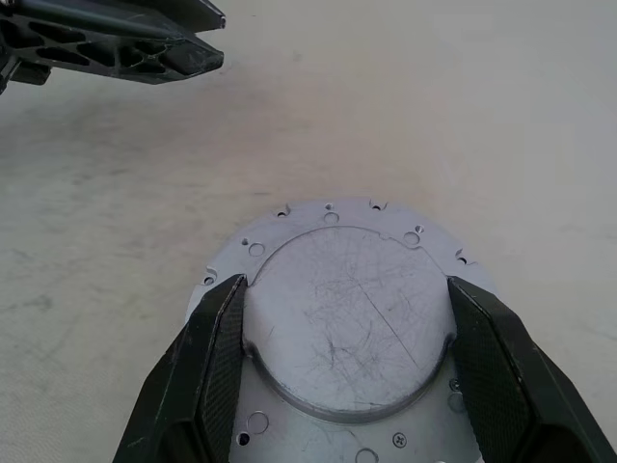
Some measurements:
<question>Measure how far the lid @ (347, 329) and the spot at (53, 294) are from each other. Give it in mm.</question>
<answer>Around 122mm, point to point.</answer>
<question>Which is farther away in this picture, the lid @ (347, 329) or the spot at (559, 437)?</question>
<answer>The lid @ (347, 329) lies farther out.</answer>
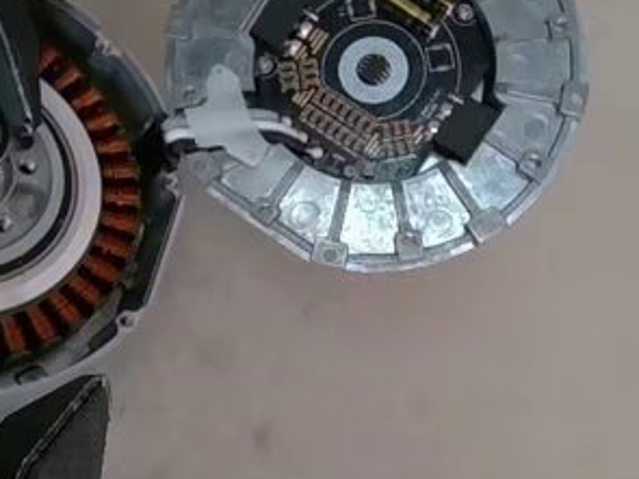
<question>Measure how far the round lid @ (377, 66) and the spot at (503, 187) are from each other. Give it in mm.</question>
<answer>Around 38mm, point to point.</answer>
